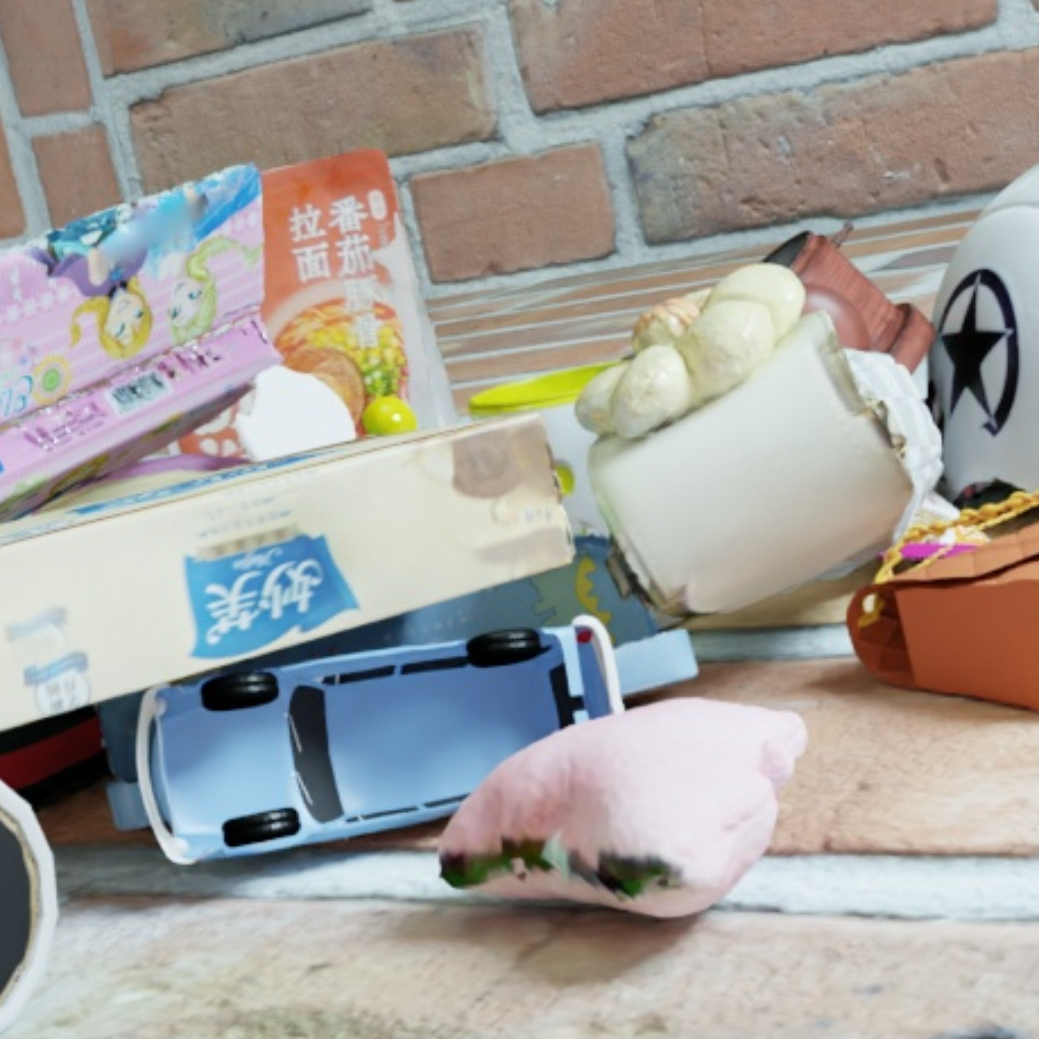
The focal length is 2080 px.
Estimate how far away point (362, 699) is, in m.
0.723
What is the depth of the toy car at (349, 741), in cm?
66.0
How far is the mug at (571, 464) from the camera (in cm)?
87.7
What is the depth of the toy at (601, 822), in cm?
56.4
